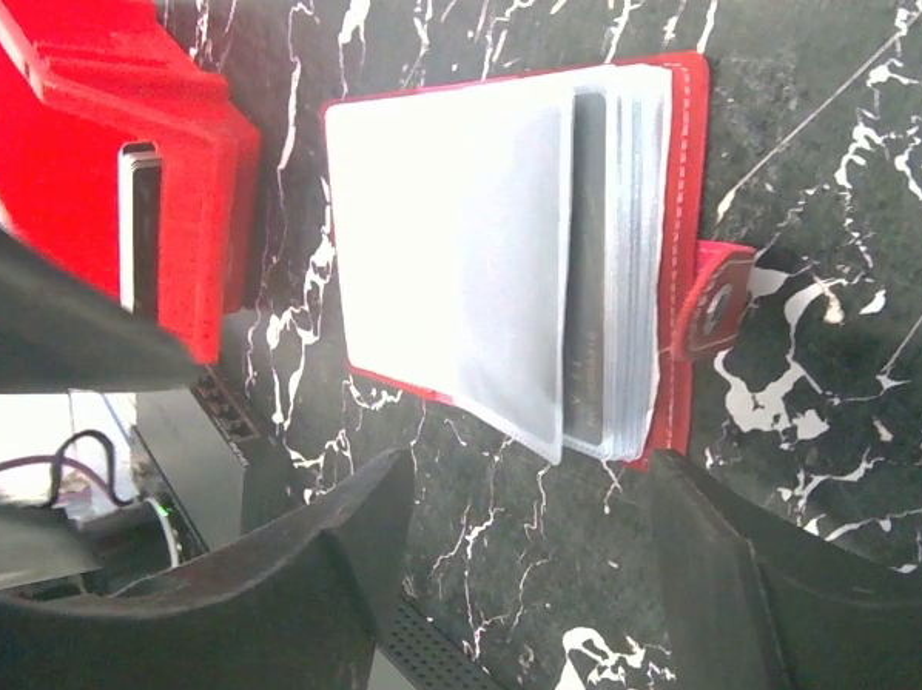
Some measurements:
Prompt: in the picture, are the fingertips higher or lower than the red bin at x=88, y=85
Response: lower

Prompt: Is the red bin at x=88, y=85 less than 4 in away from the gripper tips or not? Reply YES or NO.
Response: NO

